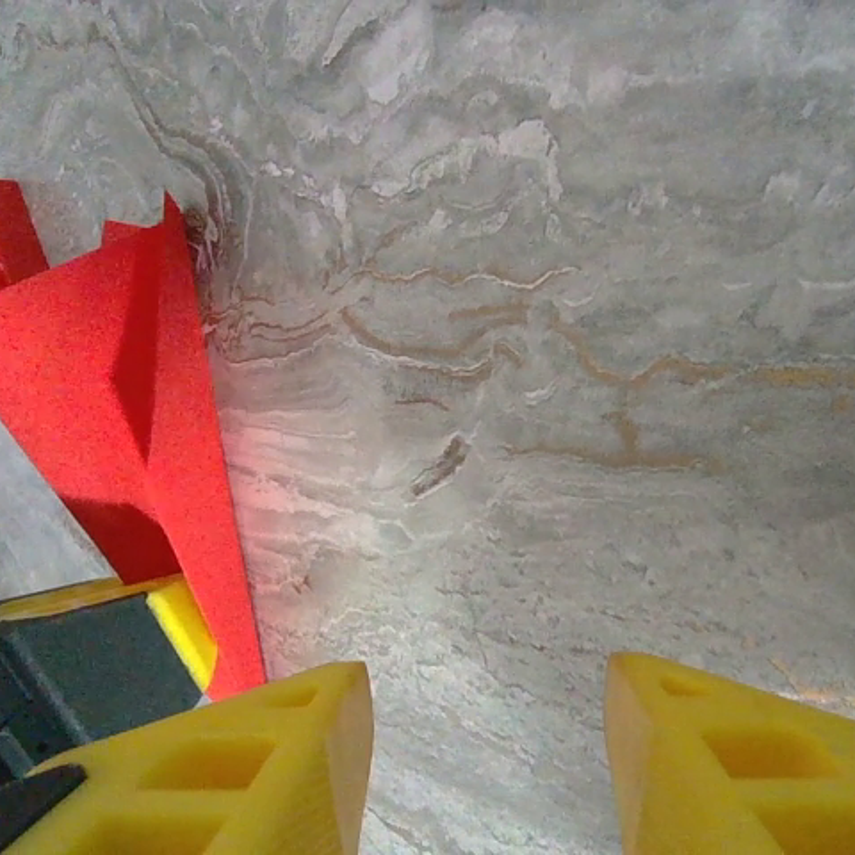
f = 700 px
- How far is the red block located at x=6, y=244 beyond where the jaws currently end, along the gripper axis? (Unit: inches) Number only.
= 10.4
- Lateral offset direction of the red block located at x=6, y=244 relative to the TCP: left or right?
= left
